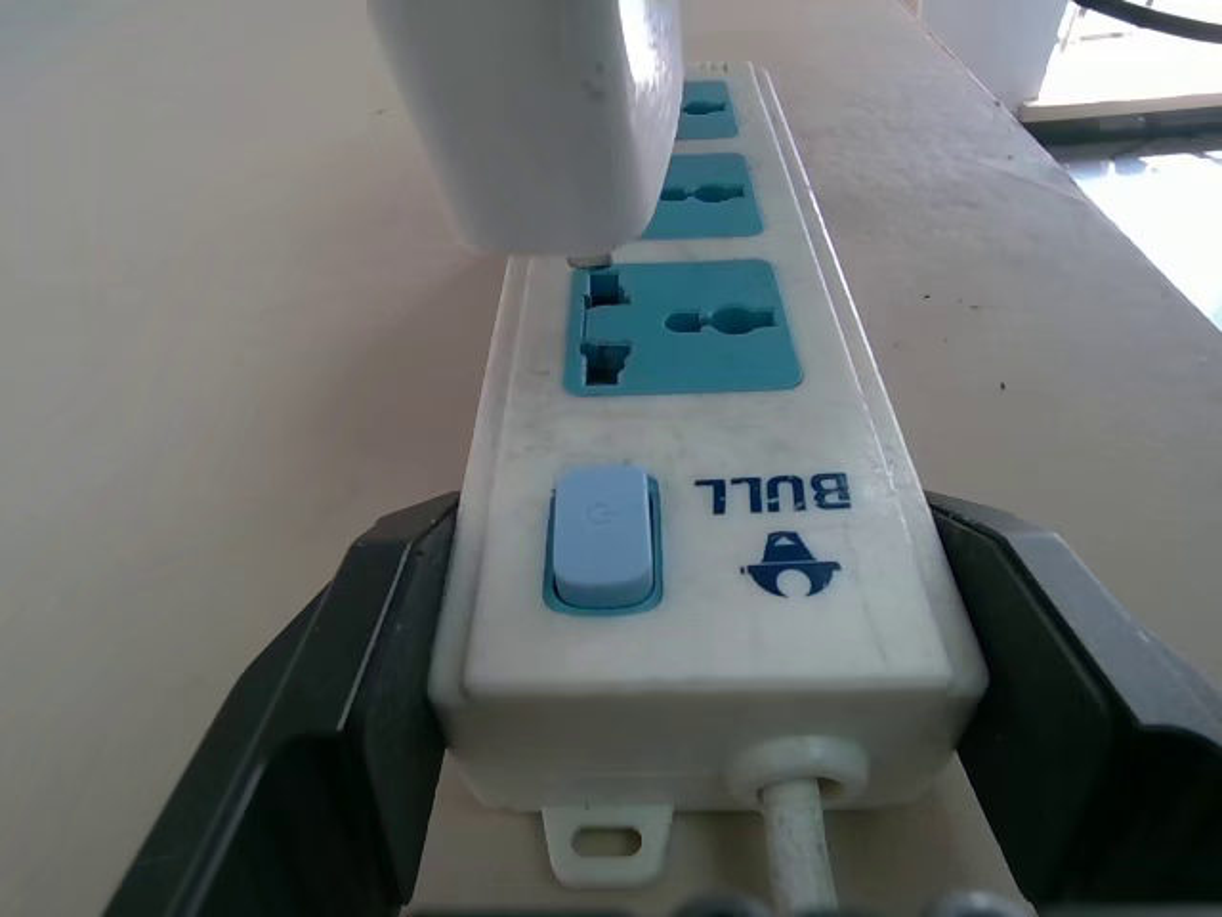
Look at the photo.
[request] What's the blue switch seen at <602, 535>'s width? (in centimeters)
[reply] 1.1 centimeters
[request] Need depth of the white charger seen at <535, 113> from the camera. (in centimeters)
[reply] 7.0 centimeters
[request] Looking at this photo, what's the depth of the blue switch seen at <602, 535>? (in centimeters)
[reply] 8.4 centimeters
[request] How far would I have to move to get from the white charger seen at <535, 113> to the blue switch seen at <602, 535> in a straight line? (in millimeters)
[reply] 43 millimeters
